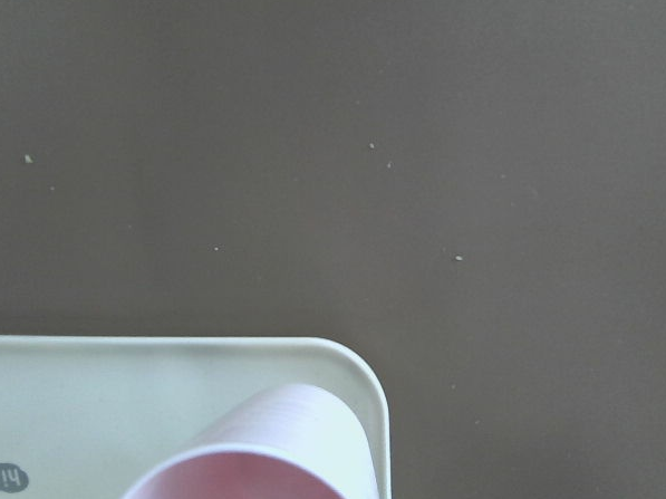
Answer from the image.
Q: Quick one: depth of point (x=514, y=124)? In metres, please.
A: Approx. 0.217 metres
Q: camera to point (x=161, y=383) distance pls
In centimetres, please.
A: Approx. 25.2 centimetres
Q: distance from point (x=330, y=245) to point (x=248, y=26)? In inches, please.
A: Approx. 4.2 inches
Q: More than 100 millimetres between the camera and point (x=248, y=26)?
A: Yes
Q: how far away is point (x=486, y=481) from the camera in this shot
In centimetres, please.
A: Approx. 23.0 centimetres
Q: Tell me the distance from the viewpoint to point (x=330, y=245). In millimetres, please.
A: Approx. 234 millimetres
